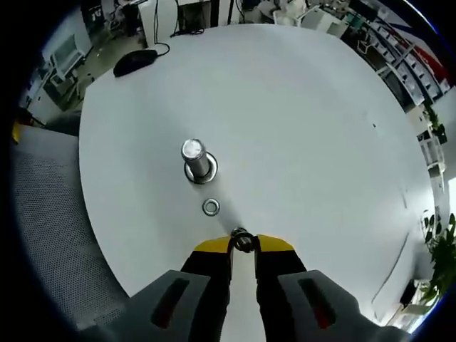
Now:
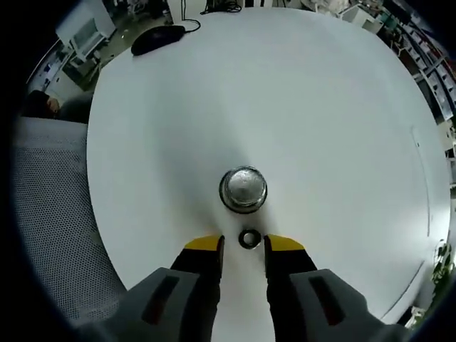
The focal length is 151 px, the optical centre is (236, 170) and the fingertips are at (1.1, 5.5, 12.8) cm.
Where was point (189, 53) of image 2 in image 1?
[161, 74]
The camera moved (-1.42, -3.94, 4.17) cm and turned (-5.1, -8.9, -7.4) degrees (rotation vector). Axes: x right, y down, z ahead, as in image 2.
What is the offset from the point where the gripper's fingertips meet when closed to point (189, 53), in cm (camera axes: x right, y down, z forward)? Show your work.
Same point in image 1: (161, 74)
Lens distortion: too large to triangulate
Depth by eye ≈ 17.5 cm
Right of the camera ≈ -7.5 cm
Down from the camera ≈ -18.4 cm
From the fingertips = (right, down, depth) - fingertips = (-7.5, -18.4, 17.5) - (1.1, 5.5, 12.8) = (-8.6, -23.9, 4.7) cm
Between the fingers? no
